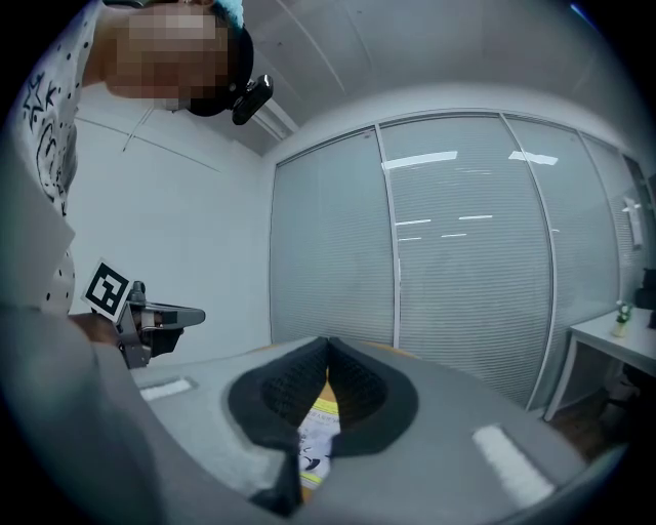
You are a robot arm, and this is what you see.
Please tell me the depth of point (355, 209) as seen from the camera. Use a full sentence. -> From where the picture was taken, point (355, 209) is about 41.8 inches away.
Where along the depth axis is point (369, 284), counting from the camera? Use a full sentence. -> Seen from the camera, point (369, 284) lies at a depth of 38.6 inches.
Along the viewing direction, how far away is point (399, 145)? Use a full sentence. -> From where the picture was taken, point (399, 145) is about 36.9 inches away.
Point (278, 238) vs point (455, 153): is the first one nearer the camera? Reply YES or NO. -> NO.
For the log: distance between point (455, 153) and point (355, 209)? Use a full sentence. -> The direct distance between point (455, 153) and point (355, 209) works out to 33.3 inches.
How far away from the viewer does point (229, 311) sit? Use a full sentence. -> Relative to the camera, point (229, 311) sits at a depth of 48.0 inches.
